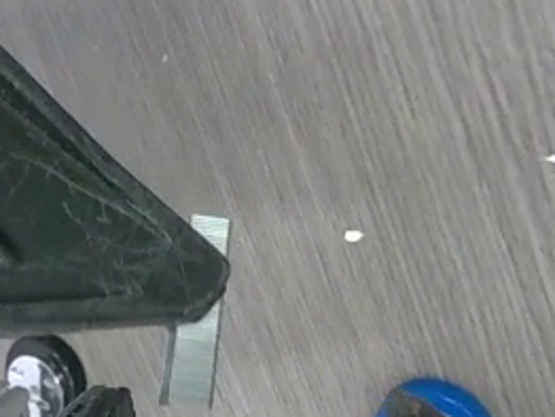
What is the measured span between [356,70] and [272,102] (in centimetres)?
2.9

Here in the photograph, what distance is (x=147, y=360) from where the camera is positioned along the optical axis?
0.299 m

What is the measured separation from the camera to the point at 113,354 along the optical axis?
30.6 cm

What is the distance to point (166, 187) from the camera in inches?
10.95

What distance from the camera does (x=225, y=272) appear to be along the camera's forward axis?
0.145m

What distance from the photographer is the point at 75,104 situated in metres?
0.289

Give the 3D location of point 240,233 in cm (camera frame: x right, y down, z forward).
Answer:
(-1.2, 0.9, 26.8)

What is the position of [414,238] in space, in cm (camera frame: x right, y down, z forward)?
(3.9, 0.9, 24.0)

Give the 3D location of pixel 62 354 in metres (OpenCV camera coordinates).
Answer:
(-0.082, 0.056, 0.312)

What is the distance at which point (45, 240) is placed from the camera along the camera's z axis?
13.6 cm

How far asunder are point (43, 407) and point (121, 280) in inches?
7.89

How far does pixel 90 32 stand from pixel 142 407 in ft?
0.440

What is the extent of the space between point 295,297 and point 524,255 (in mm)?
73

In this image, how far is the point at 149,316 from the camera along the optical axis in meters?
0.140

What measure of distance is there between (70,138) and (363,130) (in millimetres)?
118

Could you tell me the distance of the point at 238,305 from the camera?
0.901 ft

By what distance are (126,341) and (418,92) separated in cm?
14.2

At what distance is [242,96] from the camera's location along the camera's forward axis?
25.7 cm
